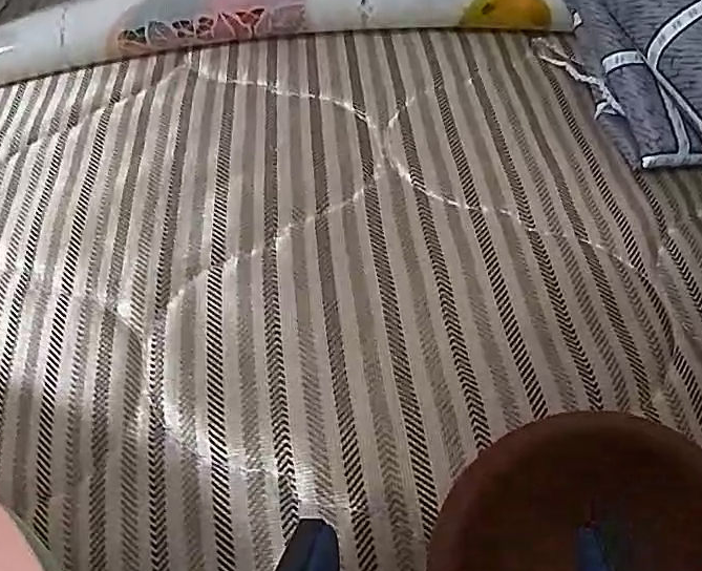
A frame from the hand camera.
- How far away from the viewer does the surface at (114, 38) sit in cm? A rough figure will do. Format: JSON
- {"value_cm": 24}
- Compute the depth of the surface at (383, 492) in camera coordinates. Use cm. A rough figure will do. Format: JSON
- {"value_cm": 14}
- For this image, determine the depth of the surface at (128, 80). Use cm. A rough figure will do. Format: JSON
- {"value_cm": 25}
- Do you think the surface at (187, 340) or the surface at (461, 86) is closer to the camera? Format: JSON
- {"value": "surface at (187, 340)"}
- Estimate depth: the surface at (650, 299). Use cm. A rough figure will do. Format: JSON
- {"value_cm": 18}
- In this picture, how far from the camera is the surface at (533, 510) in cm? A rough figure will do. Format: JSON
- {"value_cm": 12}
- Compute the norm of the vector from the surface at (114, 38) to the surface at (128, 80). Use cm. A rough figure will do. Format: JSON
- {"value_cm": 2}
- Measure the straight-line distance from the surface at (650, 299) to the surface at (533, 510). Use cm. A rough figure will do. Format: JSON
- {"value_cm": 9}
